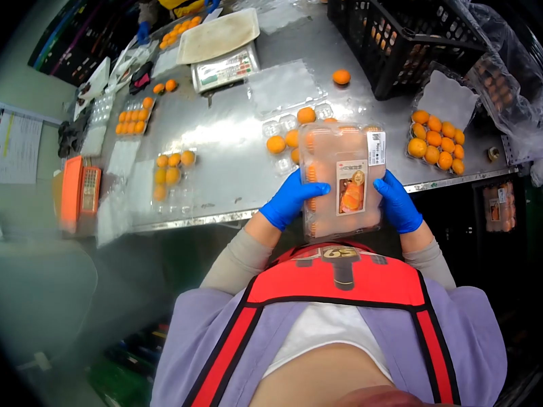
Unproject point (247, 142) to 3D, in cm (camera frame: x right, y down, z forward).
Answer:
(-7.2, -17.5, 58.7)

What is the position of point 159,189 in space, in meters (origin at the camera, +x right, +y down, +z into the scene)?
(-0.362, -0.043, 0.607)

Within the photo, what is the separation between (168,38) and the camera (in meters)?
0.656

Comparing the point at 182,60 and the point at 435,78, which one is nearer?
the point at 435,78

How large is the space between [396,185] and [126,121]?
37.92 inches

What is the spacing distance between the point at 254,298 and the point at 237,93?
603mm

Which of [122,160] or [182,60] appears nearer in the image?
[182,60]

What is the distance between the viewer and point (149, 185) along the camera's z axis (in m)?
0.653

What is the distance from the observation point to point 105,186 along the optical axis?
2.268ft

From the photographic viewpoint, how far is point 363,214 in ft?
1.216

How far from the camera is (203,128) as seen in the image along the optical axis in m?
0.626

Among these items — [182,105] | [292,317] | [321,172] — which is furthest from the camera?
[182,105]

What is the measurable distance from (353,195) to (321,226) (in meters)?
0.082

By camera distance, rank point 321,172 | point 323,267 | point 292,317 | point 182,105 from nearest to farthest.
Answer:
point 292,317 < point 323,267 < point 321,172 < point 182,105

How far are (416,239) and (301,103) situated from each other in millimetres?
465

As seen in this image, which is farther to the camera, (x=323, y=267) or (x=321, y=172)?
(x=321, y=172)

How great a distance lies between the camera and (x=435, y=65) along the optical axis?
325 millimetres

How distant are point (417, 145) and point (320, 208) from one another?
354mm

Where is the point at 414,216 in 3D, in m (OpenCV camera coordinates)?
(0.263, 0.026, 0.322)

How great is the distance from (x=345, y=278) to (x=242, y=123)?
52.3 centimetres

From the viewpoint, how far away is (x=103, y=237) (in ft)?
2.156

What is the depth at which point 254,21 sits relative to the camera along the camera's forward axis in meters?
0.490

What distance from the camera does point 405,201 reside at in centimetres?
32.2
